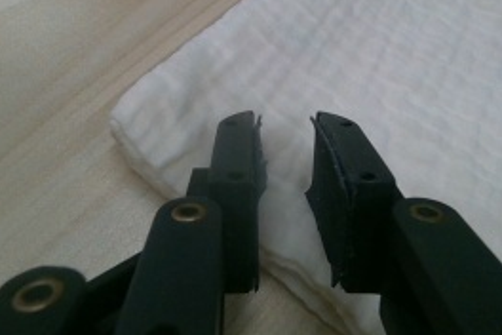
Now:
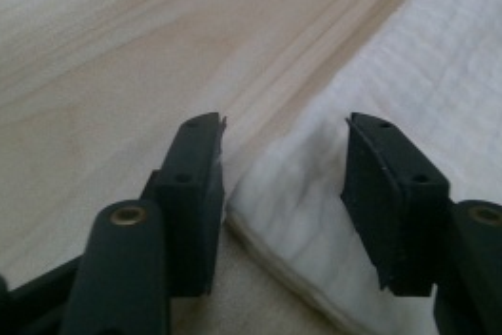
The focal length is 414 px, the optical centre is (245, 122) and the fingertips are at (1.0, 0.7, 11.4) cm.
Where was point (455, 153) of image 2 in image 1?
[335, 81]
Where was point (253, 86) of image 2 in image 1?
[155, 35]
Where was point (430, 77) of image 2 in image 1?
[315, 13]
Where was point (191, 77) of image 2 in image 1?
[95, 27]
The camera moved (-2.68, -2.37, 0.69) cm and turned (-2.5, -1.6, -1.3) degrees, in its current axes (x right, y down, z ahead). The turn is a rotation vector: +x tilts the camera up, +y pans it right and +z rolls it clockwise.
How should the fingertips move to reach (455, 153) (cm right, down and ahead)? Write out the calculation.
In image 1: (335, 81)
Lens distortion: small
Corrected for the turn = (335, 81) rotated by (2.5, 1.6, 1.3) degrees = (349, 65)
Shift in x = 349 - 455 = -106 px
Pixels from centre = 349 - 245 = 104 px
Depth = (focal length · move right - pixels from centre · move ahead) / shift = (414 · (-2.68) - 104 · 0.69) / (-106) = (-1109.52 - 71.76) / (-106) = -1181.28 / (-106) = 11.1 cm
Right of the camera = (x - centre x) · depth / focal length = (455 - 245) · 11.1 / 414 = 5.6 cm
Down from the camera = (y - centre y) · depth / focal length = (153 - 122) · 11.1 / 414 = 0.8 cm
Offset = (right, down, depth) - fingertips = (5.6, 0.8, 11.1) - (1.0, 0.7, 11.4) = (4.6, 0.1, -0.3) cm
Between the fingers? maybe
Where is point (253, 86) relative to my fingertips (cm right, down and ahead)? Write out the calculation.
In image 1: (155, 35)
Lens distortion: small
Corrected for the turn = (155, 35) rotated by (2.5, 1.6, 1.3) degrees = (168, 15)
Shift in x = 168 - 253 = -85 px
Pixels from centre = 168 - 245 = -77 px
Depth = (focal length · move right - pixels from centre · move ahead) / shift = (414 · (-2.68) - (-77) · 0.69) / (-85) = (-1109.52 - (-53.13)) / (-85) = -1056.39 / (-85) = 12.4 cm
Right of the camera = (x - centre x) · depth / focal length = (253 - 245) · 12.4 / 414 = 0.2 cm
Down from the camera = (y - centre y) · depth / focal length = (86 - 122) · 12.4 / 414 = -1.1 cm
Offset = (right, down, depth) - fingertips = (0.2, -1.1, 12.4) - (1.0, 0.7, 11.4) = (-0.8, -1.8, 1.0) cm
Between the fingers? no
